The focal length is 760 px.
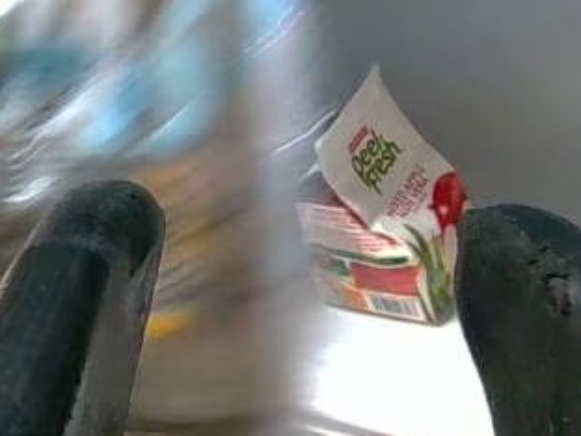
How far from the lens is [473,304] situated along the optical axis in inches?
3.72

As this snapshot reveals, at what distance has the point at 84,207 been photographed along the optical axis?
8.3 centimetres

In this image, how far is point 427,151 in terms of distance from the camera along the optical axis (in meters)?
0.352

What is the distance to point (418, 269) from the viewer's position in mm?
341

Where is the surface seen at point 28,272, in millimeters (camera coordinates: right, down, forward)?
(-25, 5, 71)

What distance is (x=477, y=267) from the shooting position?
9.3 centimetres

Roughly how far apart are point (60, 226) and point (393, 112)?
284 millimetres

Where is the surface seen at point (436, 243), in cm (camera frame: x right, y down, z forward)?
(6.5, 1.1, 34.7)

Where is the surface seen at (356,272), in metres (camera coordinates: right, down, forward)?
(0.030, 0.025, 0.355)

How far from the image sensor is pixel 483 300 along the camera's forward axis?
0.091 metres

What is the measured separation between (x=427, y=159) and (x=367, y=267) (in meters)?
0.057

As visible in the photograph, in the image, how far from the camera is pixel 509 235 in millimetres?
87

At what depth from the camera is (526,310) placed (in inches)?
3.12

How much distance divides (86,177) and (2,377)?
55 mm

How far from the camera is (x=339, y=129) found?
0.332 meters
